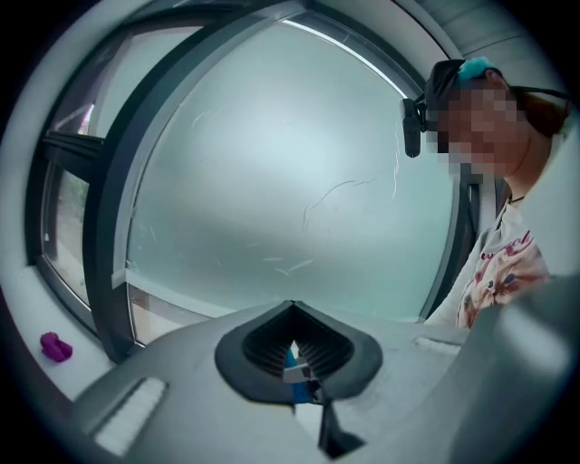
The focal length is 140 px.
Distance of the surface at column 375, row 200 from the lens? around 43.3 cm
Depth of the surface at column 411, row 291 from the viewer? around 59.7 cm
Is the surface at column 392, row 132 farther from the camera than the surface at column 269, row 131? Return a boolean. true
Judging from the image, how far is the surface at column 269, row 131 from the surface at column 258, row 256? around 33.9 cm
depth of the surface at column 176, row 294 around 30.5 cm
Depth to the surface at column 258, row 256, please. around 35.2 cm
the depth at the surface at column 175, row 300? around 30.4 cm
